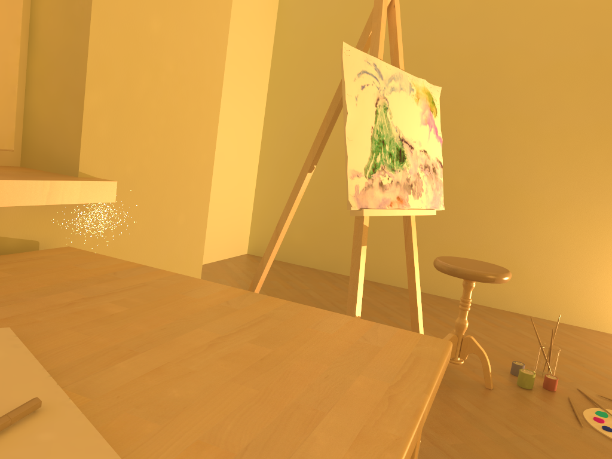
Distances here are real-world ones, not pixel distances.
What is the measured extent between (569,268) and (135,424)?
397 centimetres

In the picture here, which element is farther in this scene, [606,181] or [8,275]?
[606,181]

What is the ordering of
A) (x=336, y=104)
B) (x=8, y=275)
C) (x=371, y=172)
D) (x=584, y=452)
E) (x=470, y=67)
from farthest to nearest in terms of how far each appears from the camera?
(x=470, y=67) > (x=336, y=104) > (x=371, y=172) > (x=584, y=452) > (x=8, y=275)

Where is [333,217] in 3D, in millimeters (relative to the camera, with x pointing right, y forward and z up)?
(229, 4458, 103)

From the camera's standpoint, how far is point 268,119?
4.61 metres

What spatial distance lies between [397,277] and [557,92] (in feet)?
5.87

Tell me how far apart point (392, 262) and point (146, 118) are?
3.38 m

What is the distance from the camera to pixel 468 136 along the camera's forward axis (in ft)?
13.1

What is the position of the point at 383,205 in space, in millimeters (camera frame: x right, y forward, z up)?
(370, 2513, 115)

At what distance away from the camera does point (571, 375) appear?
277 cm

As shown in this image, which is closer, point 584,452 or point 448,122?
point 584,452

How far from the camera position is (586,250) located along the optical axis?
377cm

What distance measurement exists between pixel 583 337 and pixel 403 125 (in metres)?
2.02

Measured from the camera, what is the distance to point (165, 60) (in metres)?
1.14

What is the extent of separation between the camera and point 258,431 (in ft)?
1.35

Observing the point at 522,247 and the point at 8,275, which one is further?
the point at 522,247

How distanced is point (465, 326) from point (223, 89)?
2499 millimetres

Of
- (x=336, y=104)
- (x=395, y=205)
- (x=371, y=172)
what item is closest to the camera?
(x=371, y=172)

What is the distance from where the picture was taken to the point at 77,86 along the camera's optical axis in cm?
96

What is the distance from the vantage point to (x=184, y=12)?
1177mm

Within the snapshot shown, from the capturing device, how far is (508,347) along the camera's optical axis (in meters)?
3.10

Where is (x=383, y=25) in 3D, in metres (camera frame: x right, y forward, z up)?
(0.38, 2.61, 1.00)

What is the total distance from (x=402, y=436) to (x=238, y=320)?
0.96 feet
